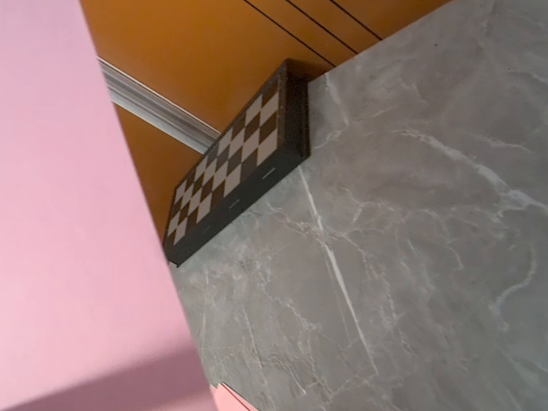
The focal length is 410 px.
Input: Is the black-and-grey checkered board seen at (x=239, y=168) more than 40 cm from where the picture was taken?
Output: yes
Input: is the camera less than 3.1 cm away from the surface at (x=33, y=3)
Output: no
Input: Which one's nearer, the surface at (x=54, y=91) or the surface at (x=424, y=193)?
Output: surface at (x=54, y=91)
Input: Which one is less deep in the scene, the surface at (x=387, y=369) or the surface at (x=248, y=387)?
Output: surface at (x=387, y=369)
